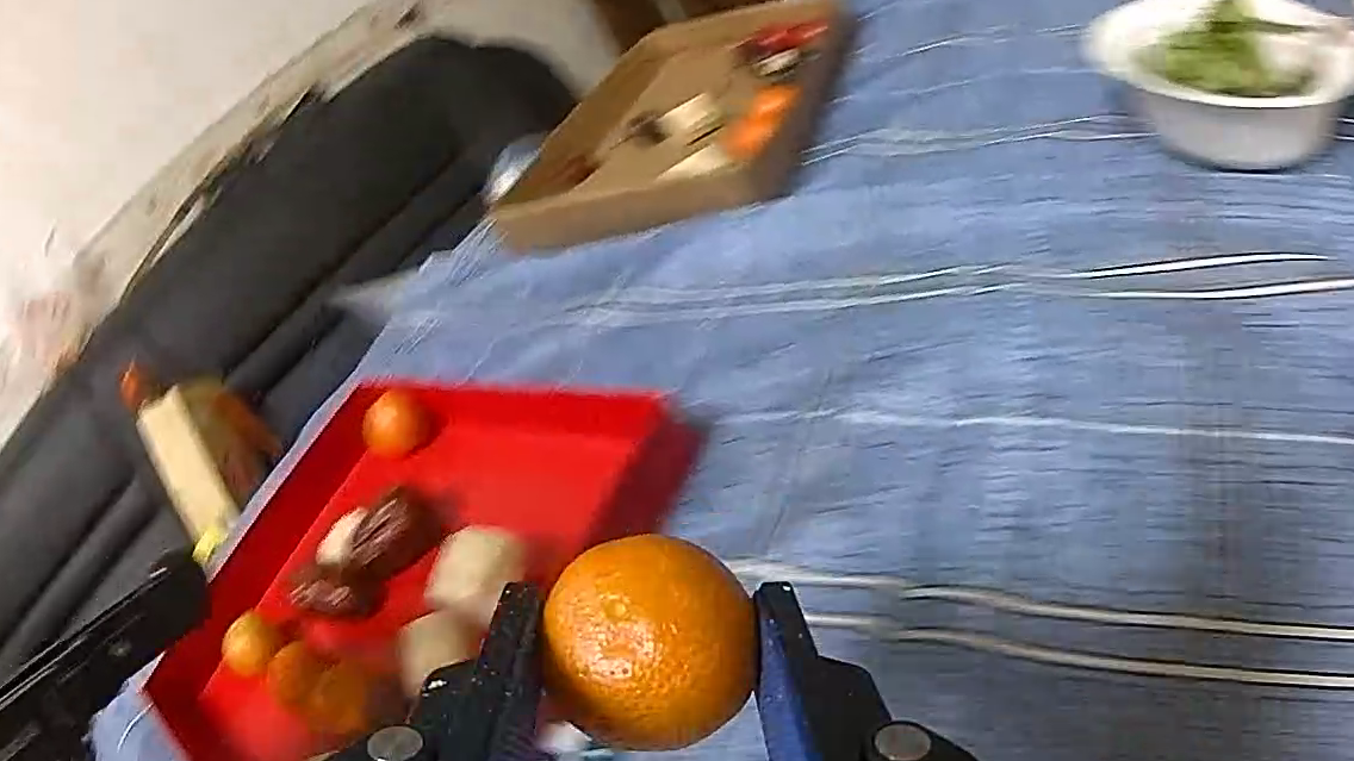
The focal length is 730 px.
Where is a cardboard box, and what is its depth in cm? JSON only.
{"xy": [681, 63], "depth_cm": 62.3}
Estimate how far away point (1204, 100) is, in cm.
21.9
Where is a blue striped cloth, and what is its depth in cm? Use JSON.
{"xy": [1210, 482], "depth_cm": 17.8}
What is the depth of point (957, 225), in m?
0.31
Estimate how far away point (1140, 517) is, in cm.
18.5
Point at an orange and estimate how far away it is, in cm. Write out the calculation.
Position in the image: (647, 622)
Endpoints: (544, 641), (755, 641)
Size in the image = 755 - 544 = 211 px
True size ~ 3.1 cm
Depth = focal length * true size / size in the image = 730 * 3.1 / 211 = 10.7 cm
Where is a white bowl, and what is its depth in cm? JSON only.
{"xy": [1217, 128], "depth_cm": 23.1}
